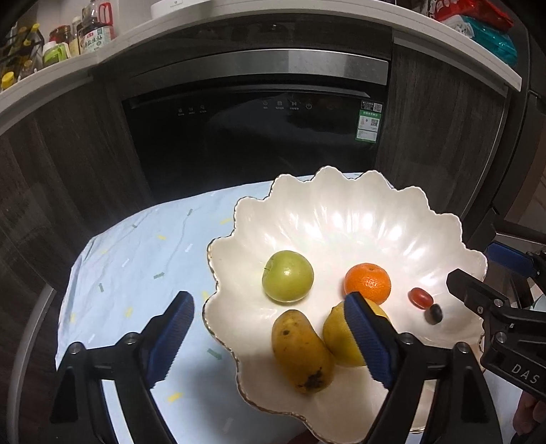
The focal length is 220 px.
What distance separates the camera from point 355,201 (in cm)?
26.7

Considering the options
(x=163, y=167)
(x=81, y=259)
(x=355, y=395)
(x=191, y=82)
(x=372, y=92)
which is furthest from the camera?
(x=163, y=167)

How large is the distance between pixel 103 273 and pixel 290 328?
259 millimetres

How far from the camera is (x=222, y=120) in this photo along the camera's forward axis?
0.417m

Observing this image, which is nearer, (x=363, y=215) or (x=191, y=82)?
(x=363, y=215)

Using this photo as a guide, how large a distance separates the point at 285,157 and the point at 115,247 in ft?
1.210

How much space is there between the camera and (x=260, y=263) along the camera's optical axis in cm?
21.7

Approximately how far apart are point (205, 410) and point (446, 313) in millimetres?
256

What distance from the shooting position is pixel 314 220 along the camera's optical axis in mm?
260

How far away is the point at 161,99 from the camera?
389 millimetres

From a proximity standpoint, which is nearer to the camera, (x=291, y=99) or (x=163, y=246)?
(x=163, y=246)

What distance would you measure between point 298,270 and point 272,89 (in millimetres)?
340

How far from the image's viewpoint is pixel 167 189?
57.7 centimetres

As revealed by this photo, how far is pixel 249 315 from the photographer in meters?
0.176

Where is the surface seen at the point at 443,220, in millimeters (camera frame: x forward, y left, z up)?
(209, -207, 5)

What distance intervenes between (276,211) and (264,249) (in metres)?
0.046

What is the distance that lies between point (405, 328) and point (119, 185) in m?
0.675

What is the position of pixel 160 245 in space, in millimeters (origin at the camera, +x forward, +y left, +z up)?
(269, 153, -30)

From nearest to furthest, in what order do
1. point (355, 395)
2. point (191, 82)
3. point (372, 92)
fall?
point (355, 395)
point (372, 92)
point (191, 82)

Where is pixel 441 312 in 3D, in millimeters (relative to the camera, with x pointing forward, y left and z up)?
(165, -176, -91)

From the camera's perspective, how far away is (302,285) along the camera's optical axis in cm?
18.5

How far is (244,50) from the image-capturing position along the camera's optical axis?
1.013 ft
